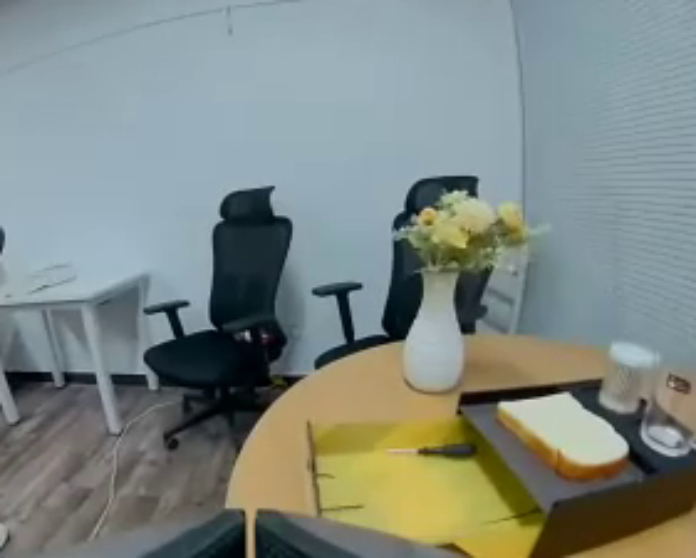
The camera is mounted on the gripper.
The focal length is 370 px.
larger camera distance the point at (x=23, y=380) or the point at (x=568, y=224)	The point at (x=23, y=380)
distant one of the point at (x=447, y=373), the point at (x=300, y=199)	The point at (x=300, y=199)
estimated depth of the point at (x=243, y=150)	188 centimeters
